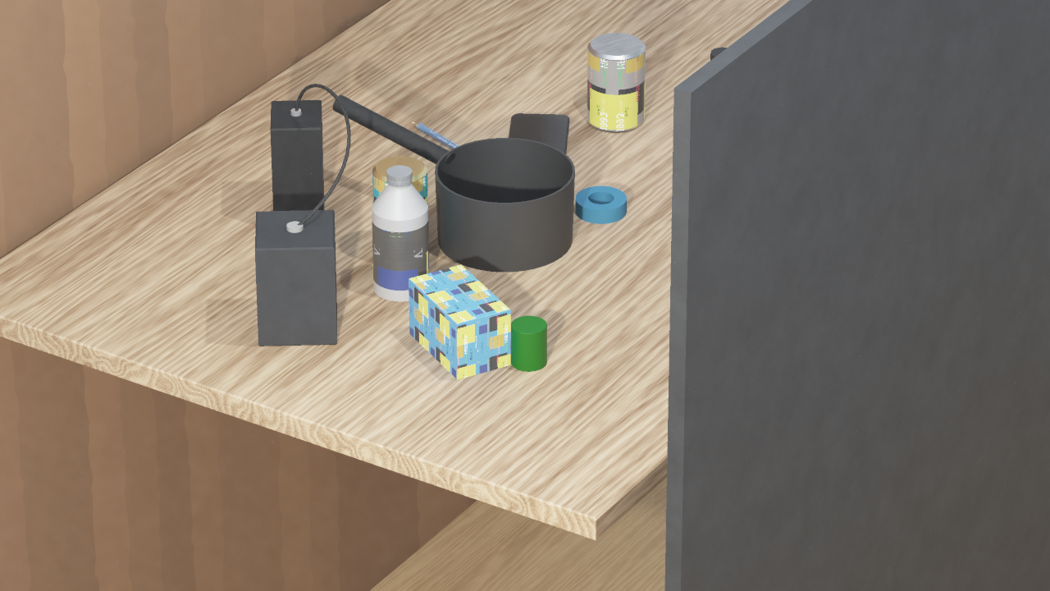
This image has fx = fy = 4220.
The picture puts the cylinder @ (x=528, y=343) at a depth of 4.86 m.
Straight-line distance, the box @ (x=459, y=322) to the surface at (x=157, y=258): 0.47 m.
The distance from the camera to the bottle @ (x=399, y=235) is 4.97 m.
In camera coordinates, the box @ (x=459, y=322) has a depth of 4.83 m.
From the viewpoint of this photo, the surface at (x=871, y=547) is 5.00 m away.
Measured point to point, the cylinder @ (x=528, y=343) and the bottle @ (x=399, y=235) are 0.23 m apart.
